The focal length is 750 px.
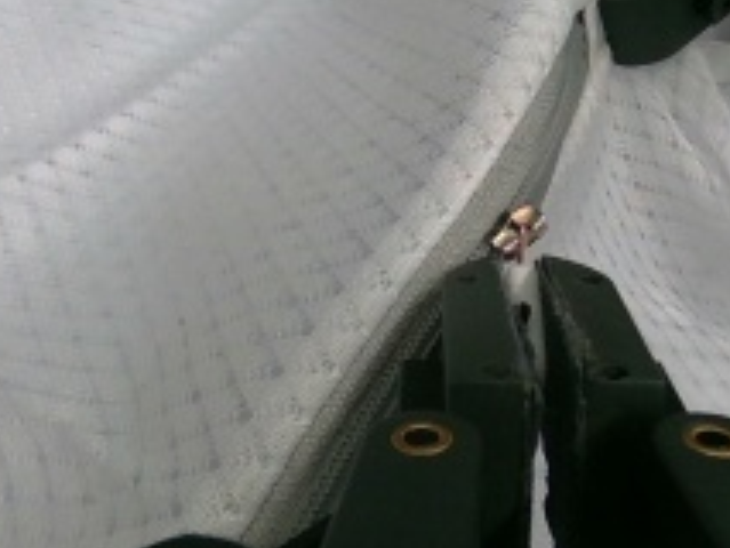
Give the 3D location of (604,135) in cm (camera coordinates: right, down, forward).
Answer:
(5.8, -3.4, 17.4)

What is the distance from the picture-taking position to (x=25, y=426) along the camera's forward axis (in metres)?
0.125

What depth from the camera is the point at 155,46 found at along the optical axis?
0.651ft

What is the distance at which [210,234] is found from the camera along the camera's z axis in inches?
6.05

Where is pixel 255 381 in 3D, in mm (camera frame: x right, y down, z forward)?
(-16, 16, 114)

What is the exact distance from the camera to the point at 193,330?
0.133 meters

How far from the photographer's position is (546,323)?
0.324 ft

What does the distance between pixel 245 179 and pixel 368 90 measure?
0.034m

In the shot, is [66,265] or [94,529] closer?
[94,529]

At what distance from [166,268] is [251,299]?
27mm

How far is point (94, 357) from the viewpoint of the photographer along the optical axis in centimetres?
13.6

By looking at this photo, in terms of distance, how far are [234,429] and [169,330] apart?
3.3 cm

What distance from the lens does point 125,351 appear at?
136 mm

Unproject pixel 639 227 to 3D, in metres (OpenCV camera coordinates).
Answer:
(0.067, -0.011, 0.176)

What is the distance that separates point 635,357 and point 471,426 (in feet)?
0.070

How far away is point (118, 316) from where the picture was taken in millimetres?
143

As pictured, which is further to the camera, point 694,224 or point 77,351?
point 694,224

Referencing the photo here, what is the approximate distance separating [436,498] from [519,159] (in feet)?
0.280

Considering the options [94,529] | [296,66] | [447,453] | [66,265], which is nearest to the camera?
[447,453]

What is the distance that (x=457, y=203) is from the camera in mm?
117

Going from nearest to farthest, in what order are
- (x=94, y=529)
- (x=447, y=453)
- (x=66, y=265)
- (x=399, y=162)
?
1. (x=447, y=453)
2. (x=94, y=529)
3. (x=399, y=162)
4. (x=66, y=265)

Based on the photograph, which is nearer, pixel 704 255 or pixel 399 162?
pixel 399 162

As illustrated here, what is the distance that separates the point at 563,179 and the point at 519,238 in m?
0.040
